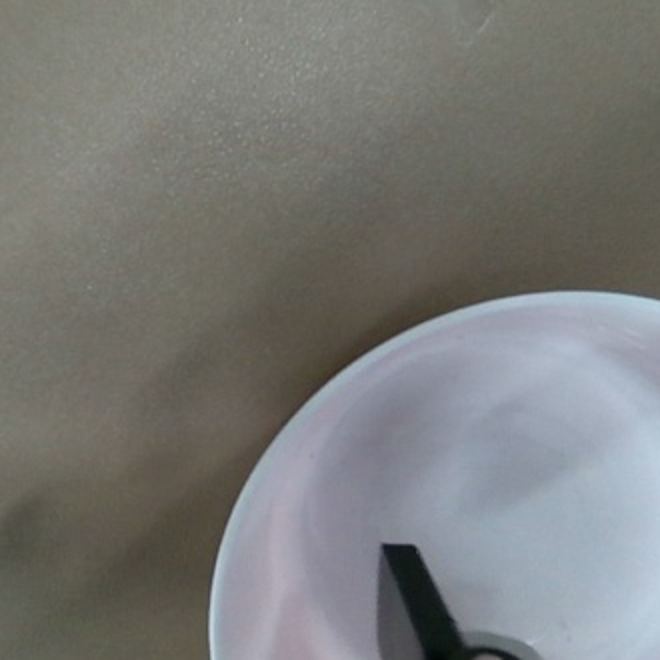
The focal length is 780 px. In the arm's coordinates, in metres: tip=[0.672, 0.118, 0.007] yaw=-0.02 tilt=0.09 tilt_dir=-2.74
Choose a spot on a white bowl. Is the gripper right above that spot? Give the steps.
White bowl: at (621, 481)
Spot straight below the gripper: (190, 536)
Gap right in the image ~ 0.096 m
Gap up in the image ~ 0.014 m
Image right, in the arm's axes = (cos(yaw), sin(yaw)) = (cos(-0.02), sin(-0.02)) = (1.000, -0.020)
Image up, in the arm's axes = (-sin(yaw), cos(yaw)) = (0.020, 1.000)
Move = gap right * image right + gap up * image up = 0.096 * (1.000, -0.020) + 0.014 * (0.020, 1.000) = (0.096, 0.012) m
Target = tip + move = (0.672, 0.118) + (0.096, 0.012) = (0.768, 0.130) m
Distance to move = sqrt(0.096**2 + 0.012**2) = 0.097 m
Lined up (within 0.02 m)? 0.097 >= 0.02, so no
